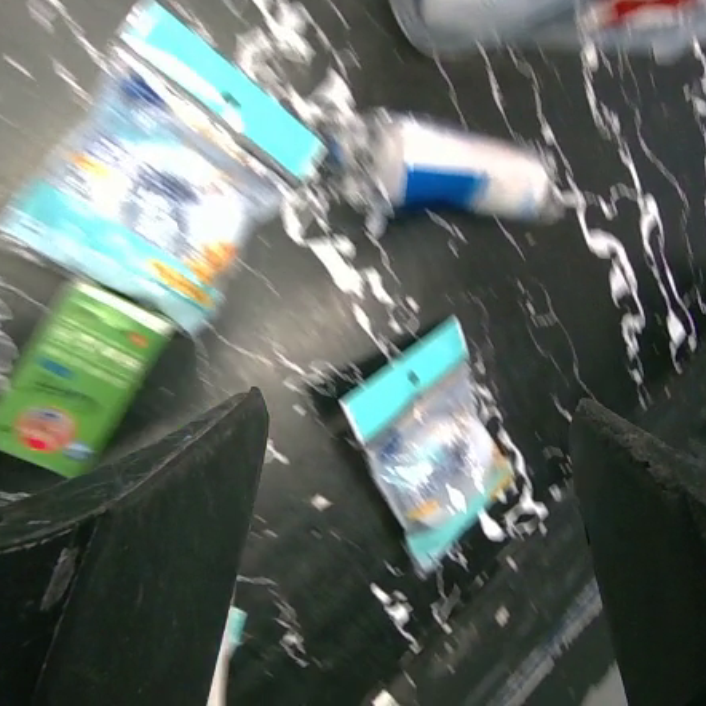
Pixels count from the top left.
Can u tell how long the green label is
Roughly is fine. Say it as you would aloud.
Two inches
Tell me if the green label is wider than 0.7 inches.
Yep
